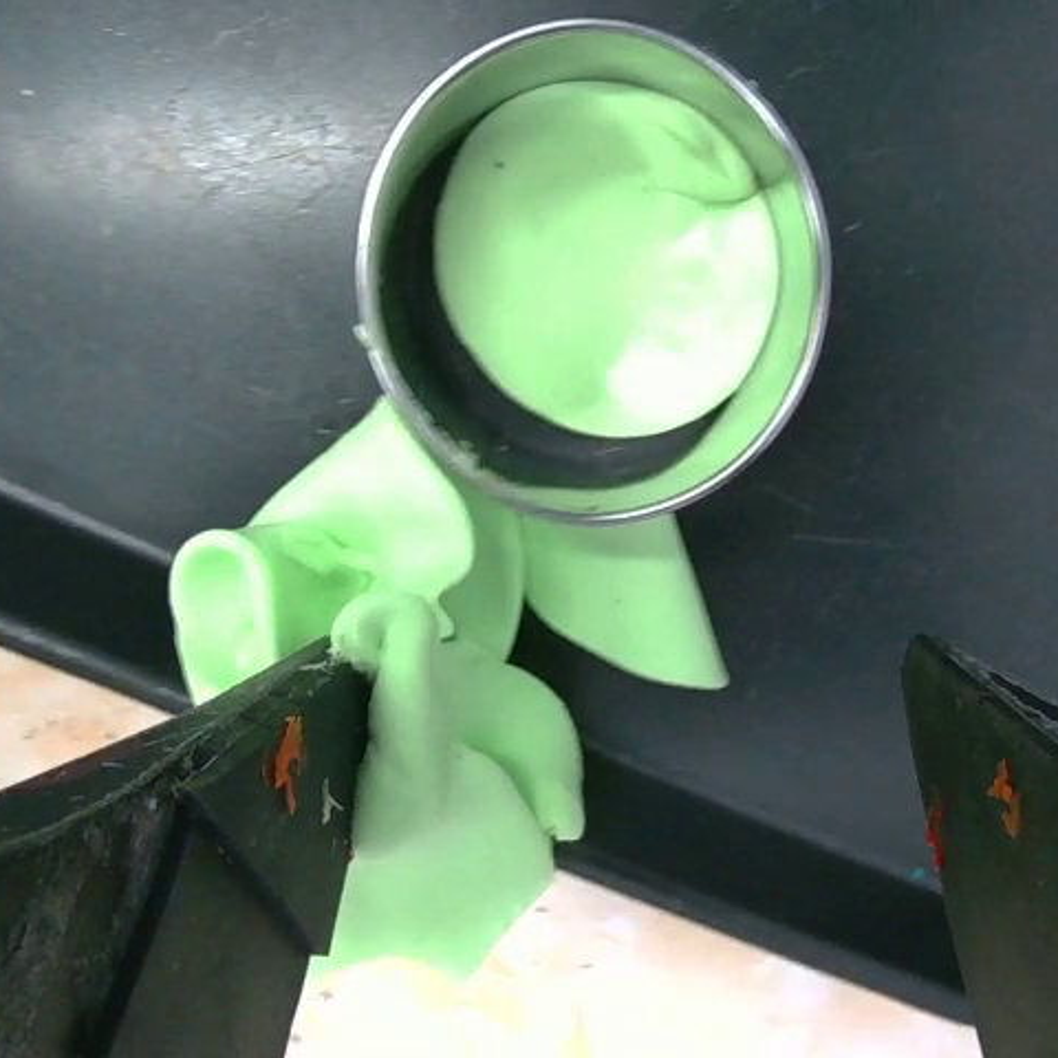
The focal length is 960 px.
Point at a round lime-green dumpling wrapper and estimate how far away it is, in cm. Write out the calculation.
Location: (602, 241)
Edges: (553, 420), (661, 96)
Span in the image = sqrt((661 - 553)^2 + (420 - 96)^2) = 342 px
Actual span ≈ 5.6 cm
Distance = focal length * actual span / span in the image = 960 * 5.6 / 342 = 15.7 cm
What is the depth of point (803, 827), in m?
0.206
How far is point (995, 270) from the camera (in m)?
0.177
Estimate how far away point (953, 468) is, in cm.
18.6
